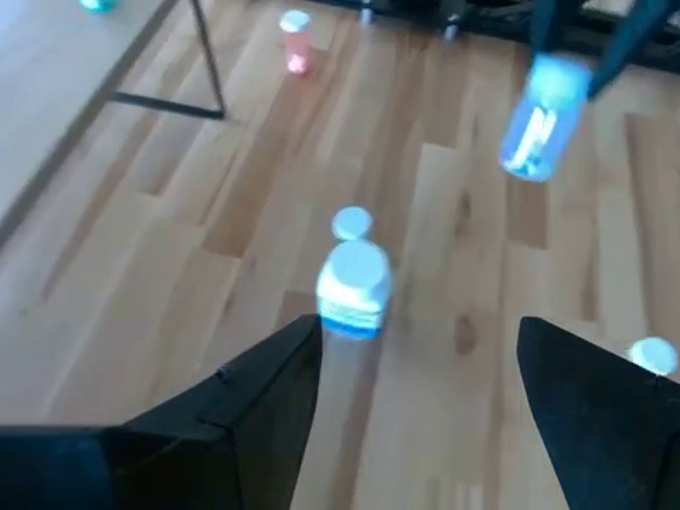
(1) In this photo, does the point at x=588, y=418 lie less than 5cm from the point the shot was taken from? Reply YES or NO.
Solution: NO
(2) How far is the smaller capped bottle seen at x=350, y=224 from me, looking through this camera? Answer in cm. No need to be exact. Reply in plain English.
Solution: Approximately 35cm.
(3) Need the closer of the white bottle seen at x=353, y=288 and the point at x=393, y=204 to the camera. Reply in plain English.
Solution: That would be the white bottle seen at x=353, y=288.
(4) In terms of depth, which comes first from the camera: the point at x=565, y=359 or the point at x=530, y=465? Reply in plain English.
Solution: The point at x=565, y=359, by the look of it.
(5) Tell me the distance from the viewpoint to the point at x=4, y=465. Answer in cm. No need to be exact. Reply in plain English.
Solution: The point at x=4, y=465 sits about 4cm away.
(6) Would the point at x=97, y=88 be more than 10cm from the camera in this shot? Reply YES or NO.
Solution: YES
